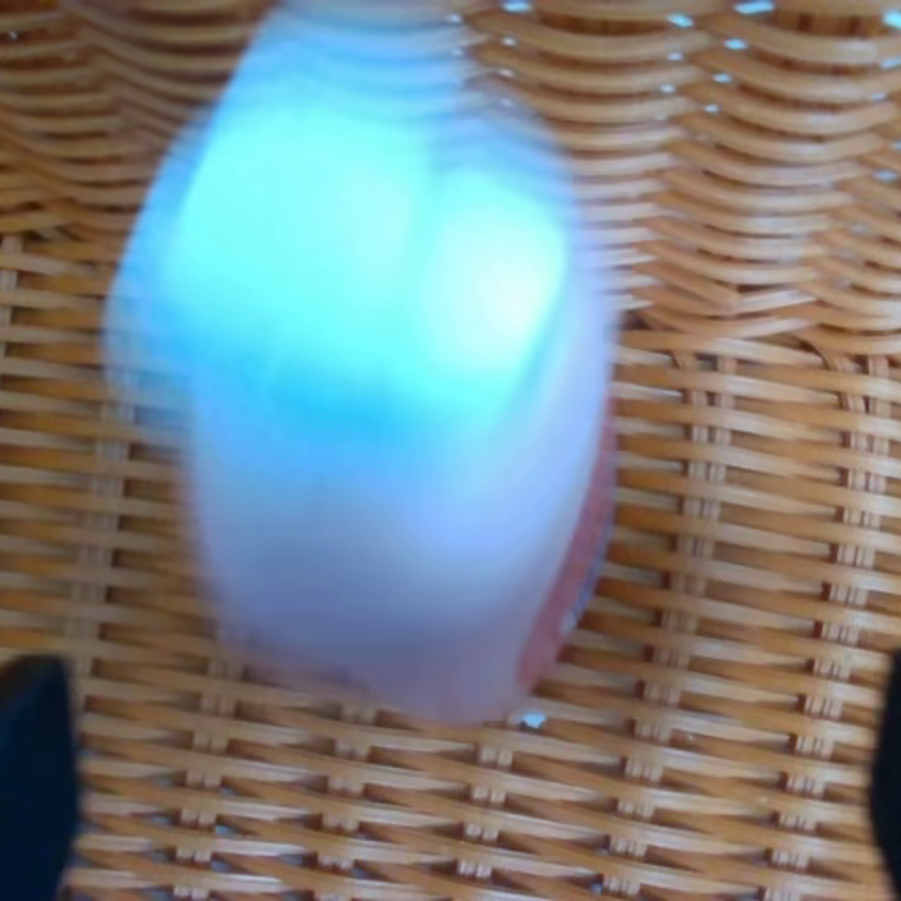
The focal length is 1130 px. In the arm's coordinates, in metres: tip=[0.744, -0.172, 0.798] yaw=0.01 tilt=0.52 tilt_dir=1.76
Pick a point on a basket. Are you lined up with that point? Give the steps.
Basket: pixel (817, 177)
Spot straight below the gripper: (513, 700)
Error right in the picture ≈ 0.040 m
Error up in the picture ≈ 0.067 m
Picture right, in the arm's axes = (cos(yaw), sin(yaw)) = (cos(0.01), sin(0.01)) = (1.000, 0.010)
Picture up, in the arm's axes = (-sin(yaw), cos(yaw)) = (-0.010, 1.000)
Move = error right × picture right + error up × picture up = 0.040 × (1.000, 0.010) + 0.067 × (-0.010, 1.000) = (0.039, 0.067) m
New position = tip + move = (0.744, -0.172) + (0.039, 0.067) = (0.783, -0.105) m
Distance to move = √(0.039² + 0.067²) = 0.078 m
Lined up (within 0.02 m)? 0.078 ≥ 0.02, so no
